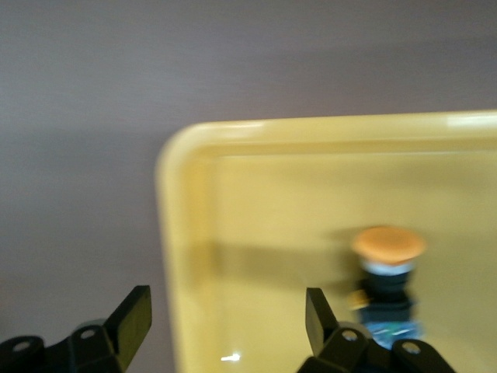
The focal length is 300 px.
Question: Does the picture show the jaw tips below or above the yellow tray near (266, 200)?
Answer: below

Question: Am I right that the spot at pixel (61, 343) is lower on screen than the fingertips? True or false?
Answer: true

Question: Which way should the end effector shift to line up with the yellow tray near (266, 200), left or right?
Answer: right

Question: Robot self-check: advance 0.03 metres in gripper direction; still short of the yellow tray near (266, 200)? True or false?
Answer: true

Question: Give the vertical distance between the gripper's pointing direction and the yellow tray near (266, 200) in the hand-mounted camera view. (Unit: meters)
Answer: 0.045 metres up

